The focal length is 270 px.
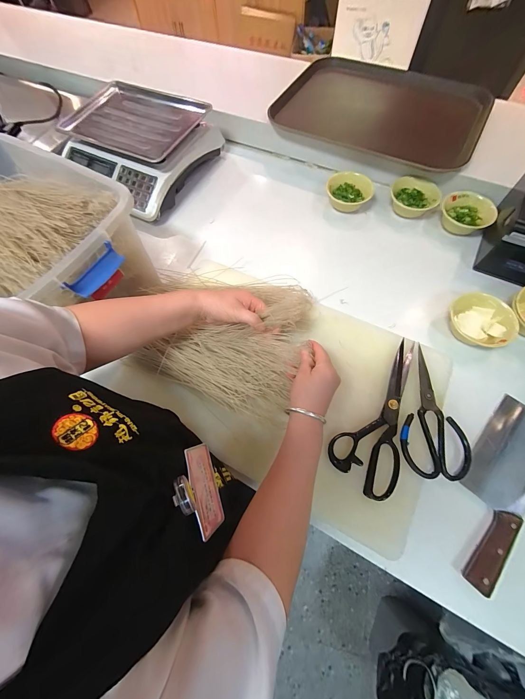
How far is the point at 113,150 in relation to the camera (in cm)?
63.6

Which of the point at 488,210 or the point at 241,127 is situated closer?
the point at 488,210

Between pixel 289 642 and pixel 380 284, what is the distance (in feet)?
4.330

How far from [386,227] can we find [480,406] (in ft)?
1.452

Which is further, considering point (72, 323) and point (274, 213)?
point (274, 213)

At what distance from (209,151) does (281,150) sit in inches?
7.97

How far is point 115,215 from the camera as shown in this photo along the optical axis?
39.7 centimetres

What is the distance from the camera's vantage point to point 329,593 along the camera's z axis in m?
1.045

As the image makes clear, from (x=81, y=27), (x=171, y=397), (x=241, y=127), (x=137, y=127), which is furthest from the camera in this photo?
(x=81, y=27)

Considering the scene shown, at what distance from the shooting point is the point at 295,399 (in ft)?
1.229

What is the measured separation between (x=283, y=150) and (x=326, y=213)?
249 mm

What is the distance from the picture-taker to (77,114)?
2.293ft

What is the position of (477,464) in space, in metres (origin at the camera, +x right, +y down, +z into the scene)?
(0.347, 0.187, 0.429)

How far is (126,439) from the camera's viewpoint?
0.804 feet

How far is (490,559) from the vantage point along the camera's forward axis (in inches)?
14.41

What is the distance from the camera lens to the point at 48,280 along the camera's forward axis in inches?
13.94

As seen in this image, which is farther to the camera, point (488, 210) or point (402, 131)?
point (402, 131)

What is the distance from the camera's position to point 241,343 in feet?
1.517

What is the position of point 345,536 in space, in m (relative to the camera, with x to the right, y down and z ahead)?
(0.124, 0.280, 0.398)

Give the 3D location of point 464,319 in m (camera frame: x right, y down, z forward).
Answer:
(0.396, -0.058, 0.520)

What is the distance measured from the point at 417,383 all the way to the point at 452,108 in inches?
30.74

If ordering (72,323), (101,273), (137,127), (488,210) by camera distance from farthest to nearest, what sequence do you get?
(137,127) → (488,210) → (101,273) → (72,323)

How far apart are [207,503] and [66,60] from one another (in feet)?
5.541
